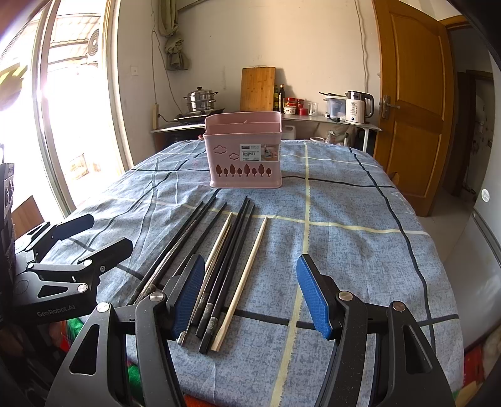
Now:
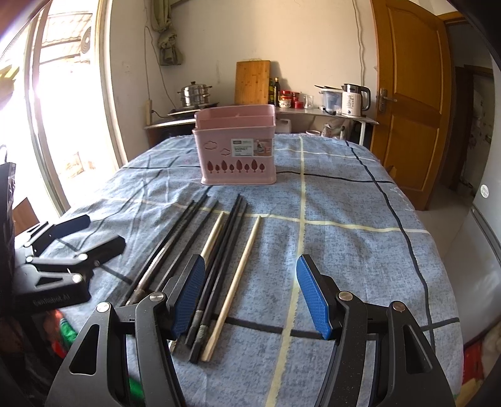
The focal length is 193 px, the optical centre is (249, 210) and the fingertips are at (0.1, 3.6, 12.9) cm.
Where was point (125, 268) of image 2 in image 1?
[136, 264]
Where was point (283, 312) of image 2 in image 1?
[289, 305]
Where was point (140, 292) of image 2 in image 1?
[150, 287]
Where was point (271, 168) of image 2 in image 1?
[277, 173]
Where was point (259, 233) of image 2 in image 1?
[266, 233]
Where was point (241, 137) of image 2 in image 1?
[249, 142]
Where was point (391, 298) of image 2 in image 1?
[391, 294]
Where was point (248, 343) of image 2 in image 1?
[256, 334]
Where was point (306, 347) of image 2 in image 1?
[311, 338]
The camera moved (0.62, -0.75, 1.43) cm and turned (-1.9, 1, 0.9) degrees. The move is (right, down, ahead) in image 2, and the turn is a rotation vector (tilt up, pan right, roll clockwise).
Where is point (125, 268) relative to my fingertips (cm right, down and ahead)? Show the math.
In image 1: (136, 264)
Lens distortion: too large to triangulate
Estimated depth ≈ 20.2 cm
Right of the camera ≈ -15.9 cm
Down from the camera ≈ 7.4 cm
Offset = (right, down, depth) - fingertips = (-15.9, 7.4, 20.2) - (0.1, 3.6, 12.9) = (-16.0, 3.8, 7.3) cm
Is that point where the fingertips would close? no
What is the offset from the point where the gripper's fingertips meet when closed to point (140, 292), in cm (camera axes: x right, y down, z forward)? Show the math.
In image 1: (150, 287)
Lens distortion: too large to triangulate
Estimated depth ≈ 17.5 cm
Right of the camera ≈ -12.1 cm
Down from the camera ≈ 9.1 cm
Offset = (right, down, depth) - fingertips = (-12.1, 9.1, 17.5) - (0.1, 3.6, 12.9) = (-12.2, 5.5, 4.6) cm
Is that point where the fingertips would close? no
